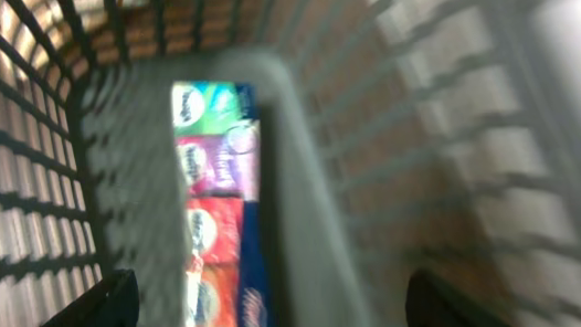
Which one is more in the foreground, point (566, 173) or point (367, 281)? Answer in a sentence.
Of point (566, 173) and point (367, 281), the camera is closer to point (566, 173).
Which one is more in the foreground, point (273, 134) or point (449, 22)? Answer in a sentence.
Of point (273, 134) and point (449, 22), the camera is closer to point (449, 22).
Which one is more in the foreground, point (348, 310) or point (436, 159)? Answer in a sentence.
Of point (348, 310) and point (436, 159), the camera is closer to point (436, 159).
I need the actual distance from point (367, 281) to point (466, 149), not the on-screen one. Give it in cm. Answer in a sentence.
As the crow flies, point (367, 281) to point (466, 149) is 16.7 cm.
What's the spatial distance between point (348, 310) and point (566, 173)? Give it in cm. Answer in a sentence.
As the crow flies, point (348, 310) to point (566, 173) is 23.2 cm.
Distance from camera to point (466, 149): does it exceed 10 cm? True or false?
true
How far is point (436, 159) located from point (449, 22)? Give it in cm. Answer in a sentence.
The direct distance between point (436, 159) and point (449, 22) works out to 8.3 cm.
